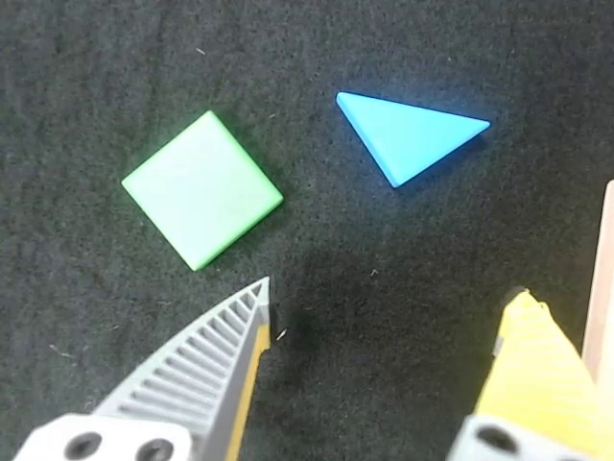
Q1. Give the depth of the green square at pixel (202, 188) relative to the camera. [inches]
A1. 5.2

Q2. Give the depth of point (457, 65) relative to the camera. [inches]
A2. 5.6

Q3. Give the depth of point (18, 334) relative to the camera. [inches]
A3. 5.5

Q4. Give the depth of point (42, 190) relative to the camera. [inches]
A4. 5.5

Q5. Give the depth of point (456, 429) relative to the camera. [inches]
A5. 5.5

